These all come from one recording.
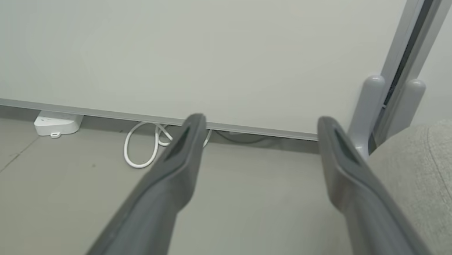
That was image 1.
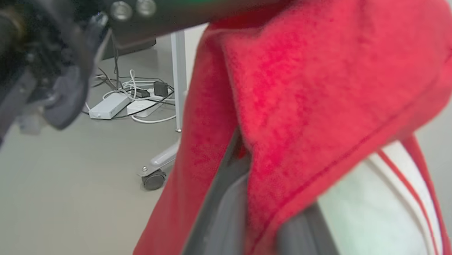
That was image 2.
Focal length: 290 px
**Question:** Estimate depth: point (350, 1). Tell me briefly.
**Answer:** 77 millimeters or so.

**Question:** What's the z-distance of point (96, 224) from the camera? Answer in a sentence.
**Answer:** I'd estimate 764 millimeters.

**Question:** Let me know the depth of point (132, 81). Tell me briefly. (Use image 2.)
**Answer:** Depth: 1444 millimeters.

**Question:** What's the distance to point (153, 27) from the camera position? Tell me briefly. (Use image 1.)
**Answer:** 534 millimeters or so.

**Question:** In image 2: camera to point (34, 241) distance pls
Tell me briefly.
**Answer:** Close to 725 millimeters.

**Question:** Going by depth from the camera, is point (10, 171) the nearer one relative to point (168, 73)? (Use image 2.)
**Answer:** yes

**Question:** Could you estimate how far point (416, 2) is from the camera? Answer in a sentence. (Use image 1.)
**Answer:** That's 415 millimeters.

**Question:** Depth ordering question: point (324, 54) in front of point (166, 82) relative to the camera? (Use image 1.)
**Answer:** yes

